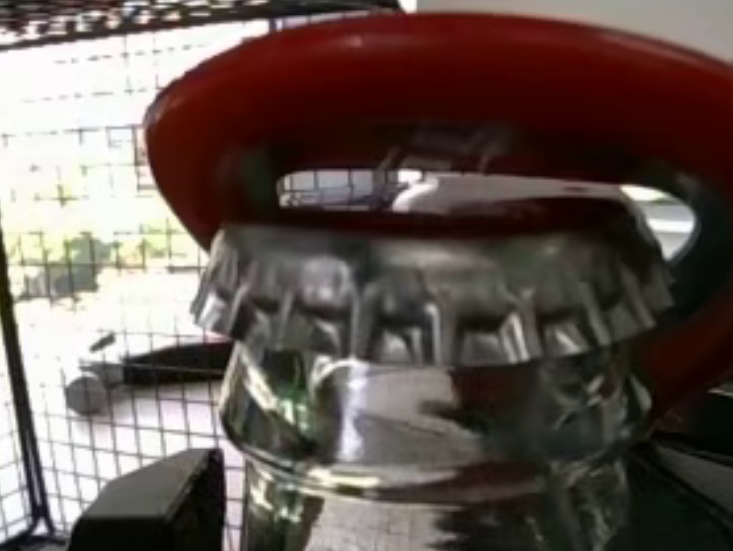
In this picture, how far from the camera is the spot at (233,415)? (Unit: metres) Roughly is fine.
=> 0.08 metres
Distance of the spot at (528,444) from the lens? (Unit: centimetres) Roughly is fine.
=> 8 centimetres
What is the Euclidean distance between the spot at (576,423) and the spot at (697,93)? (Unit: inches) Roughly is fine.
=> 1 inch
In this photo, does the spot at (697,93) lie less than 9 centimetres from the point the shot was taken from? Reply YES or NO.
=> YES
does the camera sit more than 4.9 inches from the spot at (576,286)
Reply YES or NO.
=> NO
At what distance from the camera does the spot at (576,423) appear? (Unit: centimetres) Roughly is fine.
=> 8 centimetres
